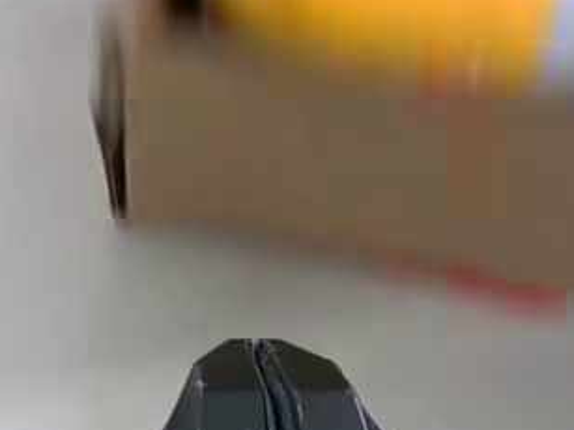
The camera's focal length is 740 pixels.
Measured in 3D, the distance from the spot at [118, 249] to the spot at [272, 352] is 71 mm.
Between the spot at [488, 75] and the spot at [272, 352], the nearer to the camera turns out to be the spot at [272, 352].
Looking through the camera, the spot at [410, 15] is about 125 mm away.
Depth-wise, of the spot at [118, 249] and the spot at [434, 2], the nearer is the spot at [434, 2].
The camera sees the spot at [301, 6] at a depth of 121 mm.
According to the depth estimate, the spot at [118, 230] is 150 mm from the camera.
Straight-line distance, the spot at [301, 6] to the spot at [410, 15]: 18 mm.
